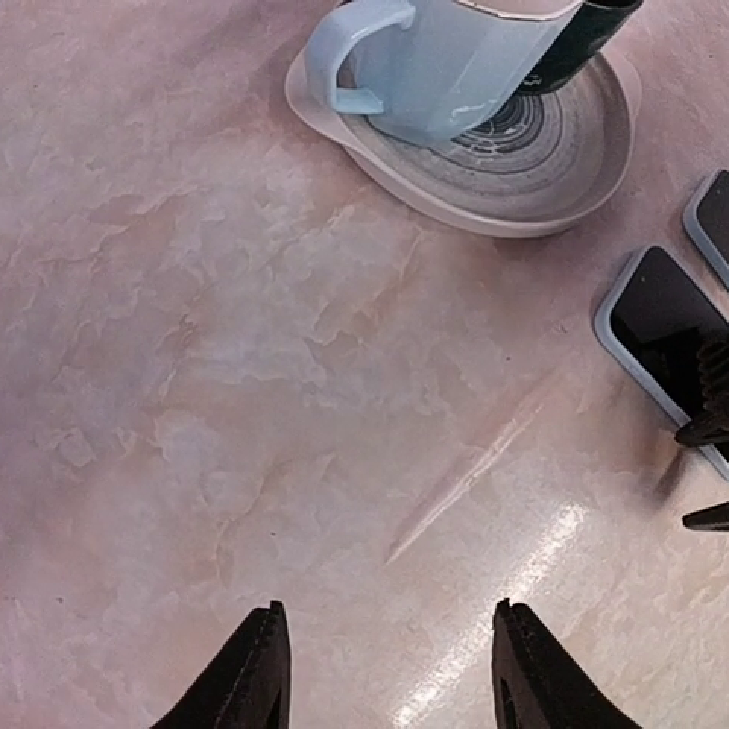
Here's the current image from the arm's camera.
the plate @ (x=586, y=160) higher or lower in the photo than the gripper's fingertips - higher
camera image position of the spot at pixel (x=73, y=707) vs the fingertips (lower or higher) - lower
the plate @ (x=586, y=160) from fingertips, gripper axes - right: 5 in, up: 3 in and forward: 9 in
